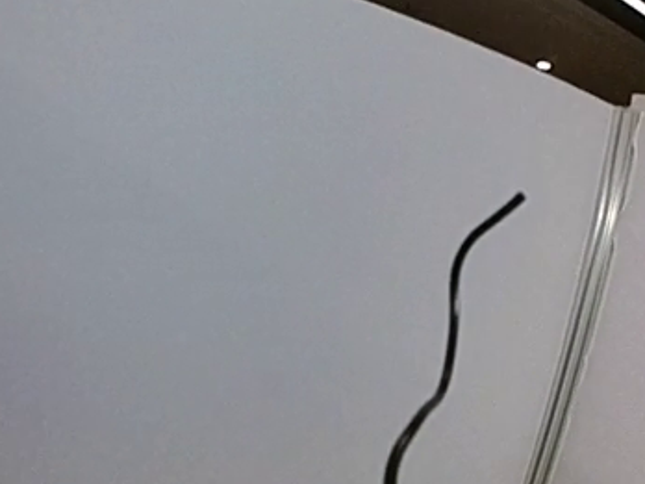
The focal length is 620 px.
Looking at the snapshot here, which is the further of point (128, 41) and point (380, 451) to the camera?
point (380, 451)

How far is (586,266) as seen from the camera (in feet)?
3.242

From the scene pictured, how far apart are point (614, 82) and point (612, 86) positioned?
34 mm

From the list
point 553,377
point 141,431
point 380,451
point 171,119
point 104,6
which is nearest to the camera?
point 104,6

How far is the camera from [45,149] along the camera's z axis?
57.4 centimetres

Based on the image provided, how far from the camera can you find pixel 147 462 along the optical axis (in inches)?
27.00

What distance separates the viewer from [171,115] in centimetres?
63.0

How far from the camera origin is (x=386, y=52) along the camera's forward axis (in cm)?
73.6

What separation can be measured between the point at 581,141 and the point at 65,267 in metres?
0.778

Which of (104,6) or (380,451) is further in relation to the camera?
(380,451)

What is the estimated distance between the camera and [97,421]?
2.133 feet

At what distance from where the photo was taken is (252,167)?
68.6 cm

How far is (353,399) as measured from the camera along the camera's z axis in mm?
811

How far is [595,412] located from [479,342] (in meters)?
0.266

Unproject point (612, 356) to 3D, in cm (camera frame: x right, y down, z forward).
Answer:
(47.4, 19.5, 94.0)

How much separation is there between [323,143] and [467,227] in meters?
0.258

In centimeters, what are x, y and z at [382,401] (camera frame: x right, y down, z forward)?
(8.0, 21.9, 83.3)

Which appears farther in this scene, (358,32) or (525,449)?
(525,449)

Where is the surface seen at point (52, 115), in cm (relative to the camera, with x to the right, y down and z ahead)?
(-26.8, -12.1, 57.1)

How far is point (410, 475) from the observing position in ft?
2.906

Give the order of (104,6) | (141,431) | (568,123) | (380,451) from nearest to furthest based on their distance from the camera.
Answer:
(104,6)
(141,431)
(380,451)
(568,123)

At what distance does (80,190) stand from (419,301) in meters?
0.461

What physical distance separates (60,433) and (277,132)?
415mm
